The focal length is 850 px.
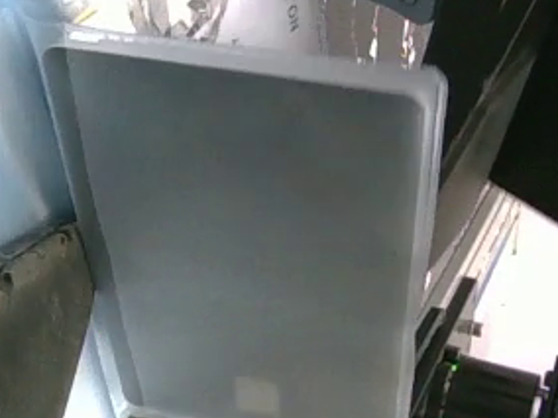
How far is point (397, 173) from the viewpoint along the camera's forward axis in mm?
120

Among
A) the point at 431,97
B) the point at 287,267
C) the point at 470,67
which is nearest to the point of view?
the point at 431,97

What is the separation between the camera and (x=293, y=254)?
0.134 metres

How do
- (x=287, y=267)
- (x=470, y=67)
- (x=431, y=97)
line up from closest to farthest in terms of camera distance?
1. (x=431, y=97)
2. (x=287, y=267)
3. (x=470, y=67)

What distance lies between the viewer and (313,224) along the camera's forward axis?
0.129 metres

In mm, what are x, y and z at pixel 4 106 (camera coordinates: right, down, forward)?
(-37, -14, 119)

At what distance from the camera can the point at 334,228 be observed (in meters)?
0.129

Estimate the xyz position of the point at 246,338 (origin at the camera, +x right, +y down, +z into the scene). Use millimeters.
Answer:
(-5, 22, 147)

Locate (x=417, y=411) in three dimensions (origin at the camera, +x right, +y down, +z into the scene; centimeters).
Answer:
(7.9, 11.3, 48.3)

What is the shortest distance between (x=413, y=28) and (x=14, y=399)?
0.253 metres

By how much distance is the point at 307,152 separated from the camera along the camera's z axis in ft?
0.396

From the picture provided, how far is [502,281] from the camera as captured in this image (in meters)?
0.762

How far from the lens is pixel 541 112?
0.184m

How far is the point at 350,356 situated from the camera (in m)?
0.145

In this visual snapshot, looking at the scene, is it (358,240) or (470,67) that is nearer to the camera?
(358,240)

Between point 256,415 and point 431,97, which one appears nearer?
point 431,97

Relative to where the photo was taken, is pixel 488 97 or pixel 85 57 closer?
pixel 85 57

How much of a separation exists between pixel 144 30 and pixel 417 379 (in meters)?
0.397

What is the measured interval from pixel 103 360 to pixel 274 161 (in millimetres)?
57

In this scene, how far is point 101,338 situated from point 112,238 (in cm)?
2.4

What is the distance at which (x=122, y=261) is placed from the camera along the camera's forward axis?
5.60 inches

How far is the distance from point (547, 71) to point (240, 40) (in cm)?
6.9
